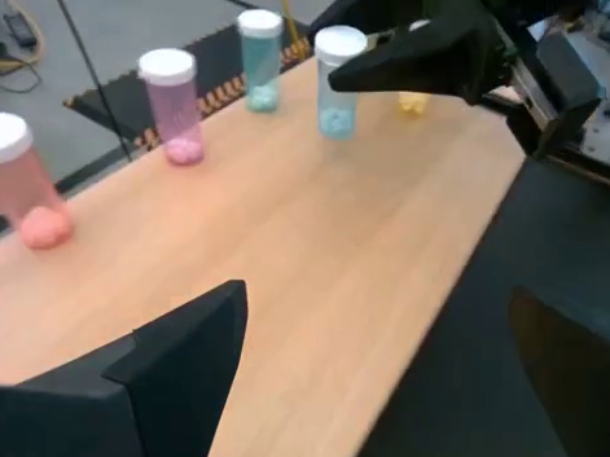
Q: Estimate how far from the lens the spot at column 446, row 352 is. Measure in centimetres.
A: approximately 34.4 centimetres
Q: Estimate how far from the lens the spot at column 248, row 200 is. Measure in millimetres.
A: approximately 245 millimetres
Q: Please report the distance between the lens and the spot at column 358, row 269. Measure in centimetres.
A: approximately 21.5 centimetres
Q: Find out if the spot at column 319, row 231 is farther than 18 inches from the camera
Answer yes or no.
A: no
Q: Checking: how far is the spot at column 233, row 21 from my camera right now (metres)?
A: approximately 2.692 metres
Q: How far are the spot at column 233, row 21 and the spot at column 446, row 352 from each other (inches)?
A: approximately 110.2 inches
